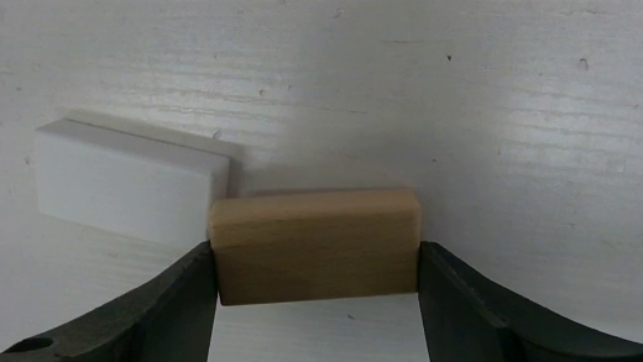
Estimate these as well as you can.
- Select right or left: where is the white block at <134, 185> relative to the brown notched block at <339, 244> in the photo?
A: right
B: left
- B
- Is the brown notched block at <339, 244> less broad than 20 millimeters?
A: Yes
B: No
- B
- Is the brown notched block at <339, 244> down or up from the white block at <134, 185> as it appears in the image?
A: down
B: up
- A
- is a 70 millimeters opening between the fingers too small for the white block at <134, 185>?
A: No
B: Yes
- A
